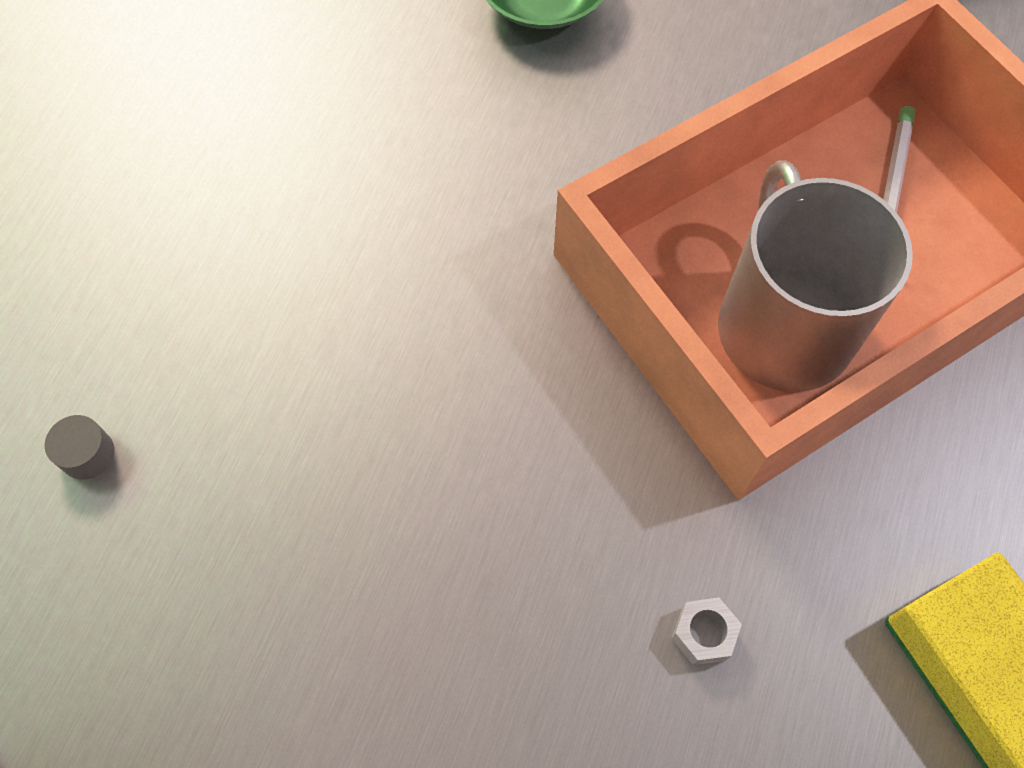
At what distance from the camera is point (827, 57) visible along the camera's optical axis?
2.159 feet

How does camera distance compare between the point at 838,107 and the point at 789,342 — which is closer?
the point at 789,342

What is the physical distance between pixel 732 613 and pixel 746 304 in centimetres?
17.4

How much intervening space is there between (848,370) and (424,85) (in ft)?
1.161

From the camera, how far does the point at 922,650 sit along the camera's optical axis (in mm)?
559

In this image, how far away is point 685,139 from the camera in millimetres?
633

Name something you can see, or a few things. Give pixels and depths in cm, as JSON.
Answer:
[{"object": "mug", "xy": [818, 267], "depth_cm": 66.1}]

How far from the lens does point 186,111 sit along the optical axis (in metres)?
0.735

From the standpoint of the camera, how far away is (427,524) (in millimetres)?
613

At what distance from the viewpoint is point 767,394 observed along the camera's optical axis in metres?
0.643

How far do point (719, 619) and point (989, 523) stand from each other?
0.175m

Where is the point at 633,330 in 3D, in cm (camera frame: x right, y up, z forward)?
(7.3, 3.2, 62.7)

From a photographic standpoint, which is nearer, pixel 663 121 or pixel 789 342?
pixel 789 342

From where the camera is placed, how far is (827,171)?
710 mm

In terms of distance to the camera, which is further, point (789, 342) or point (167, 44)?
point (167, 44)

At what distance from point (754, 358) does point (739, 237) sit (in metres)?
0.103

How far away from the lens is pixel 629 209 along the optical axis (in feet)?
2.184

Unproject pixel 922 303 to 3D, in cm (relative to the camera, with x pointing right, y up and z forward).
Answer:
(26.4, 5.2, 66.8)
